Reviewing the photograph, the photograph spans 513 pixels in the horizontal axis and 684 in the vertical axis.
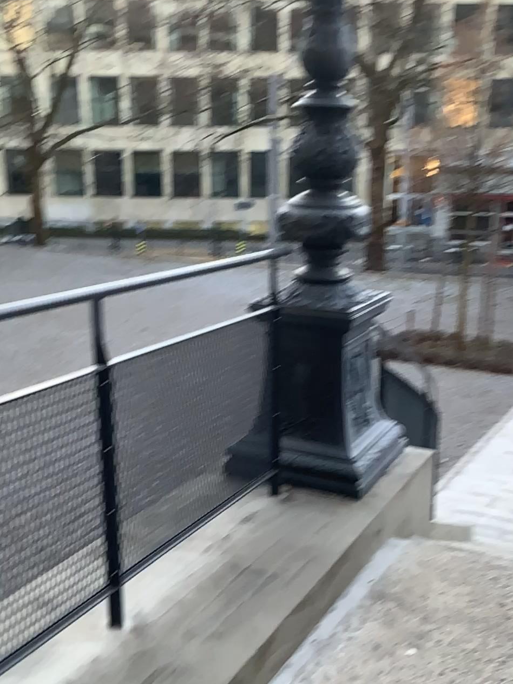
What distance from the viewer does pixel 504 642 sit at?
8.91 feet

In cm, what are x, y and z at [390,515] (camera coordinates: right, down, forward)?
(58, 76, 370)

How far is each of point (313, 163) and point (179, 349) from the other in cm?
108

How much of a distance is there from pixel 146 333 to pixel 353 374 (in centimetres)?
130

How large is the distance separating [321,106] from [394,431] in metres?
1.53

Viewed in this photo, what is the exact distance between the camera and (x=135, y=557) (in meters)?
2.66

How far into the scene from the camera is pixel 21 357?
2.14m

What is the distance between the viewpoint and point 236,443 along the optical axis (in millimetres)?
3202

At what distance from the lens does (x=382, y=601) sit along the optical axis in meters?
3.00

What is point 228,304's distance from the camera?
3.05 meters

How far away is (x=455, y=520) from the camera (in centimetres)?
402

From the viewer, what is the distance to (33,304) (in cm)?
213

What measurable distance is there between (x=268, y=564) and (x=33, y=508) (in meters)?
1.01

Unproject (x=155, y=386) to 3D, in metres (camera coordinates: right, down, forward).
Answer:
(-0.31, 0.14, 2.66)

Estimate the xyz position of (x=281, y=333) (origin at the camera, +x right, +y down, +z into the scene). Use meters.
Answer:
(0.10, -0.03, 3.52)

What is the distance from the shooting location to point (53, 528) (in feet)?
7.46
